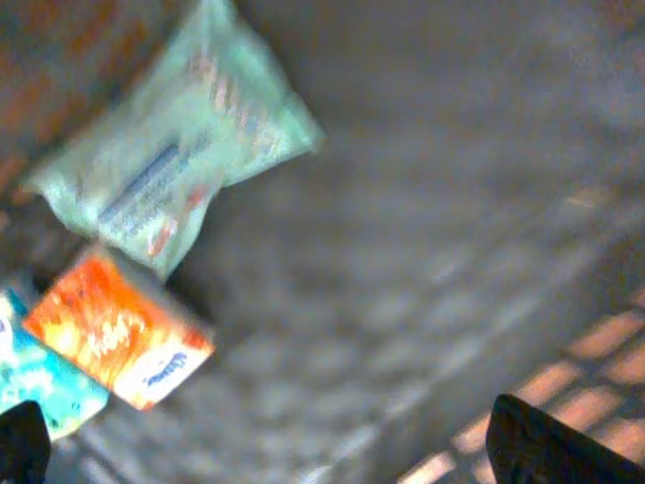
Measured in the wrist cam image, the pale green packet located at [210, 121]'s vertical distance from the end effector's aim line is 3.9cm up.
The approach-axis offset between the TCP and the orange snack packet located at [134, 345] is 10.6cm.
The camera sees the pale green packet located at [210, 121] at a depth of 18.9cm.
To line up with the pale green packet located at [210, 121], the gripper must shift left.
The lateral offset of the orange snack packet located at [134, 345] from the gripper fingertips is 6.3cm left.
